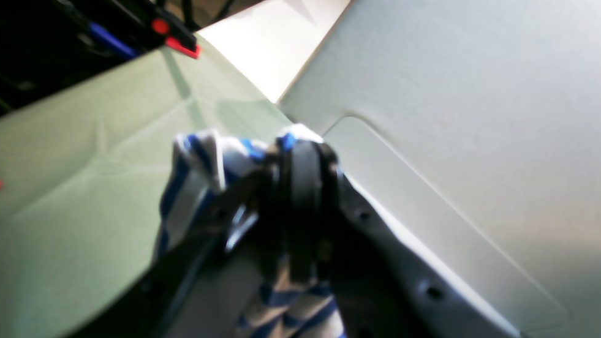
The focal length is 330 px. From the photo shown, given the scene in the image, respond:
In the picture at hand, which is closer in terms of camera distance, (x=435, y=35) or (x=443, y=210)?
(x=435, y=35)

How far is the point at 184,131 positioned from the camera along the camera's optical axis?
18.49 inches

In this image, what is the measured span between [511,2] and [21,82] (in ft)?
2.660

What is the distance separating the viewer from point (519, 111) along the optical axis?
18.44 inches

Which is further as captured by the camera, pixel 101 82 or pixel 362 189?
pixel 362 189

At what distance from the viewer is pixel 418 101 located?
51.2 centimetres

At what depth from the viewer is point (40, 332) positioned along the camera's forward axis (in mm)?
265

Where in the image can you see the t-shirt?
[285,328]

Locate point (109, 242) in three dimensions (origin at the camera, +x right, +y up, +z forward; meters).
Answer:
(-0.198, -0.076, 0.334)

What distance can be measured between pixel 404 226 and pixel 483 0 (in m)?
0.382

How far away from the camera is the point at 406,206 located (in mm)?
612

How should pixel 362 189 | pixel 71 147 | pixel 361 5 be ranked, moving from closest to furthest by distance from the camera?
pixel 71 147, pixel 361 5, pixel 362 189

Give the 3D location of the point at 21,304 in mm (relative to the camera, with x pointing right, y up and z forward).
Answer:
(-238, -115, 269)

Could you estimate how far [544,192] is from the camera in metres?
0.505

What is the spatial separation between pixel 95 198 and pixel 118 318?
0.354m

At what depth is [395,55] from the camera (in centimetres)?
49.2

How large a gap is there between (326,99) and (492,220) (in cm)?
34.3

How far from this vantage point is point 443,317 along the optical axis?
0.185 feet
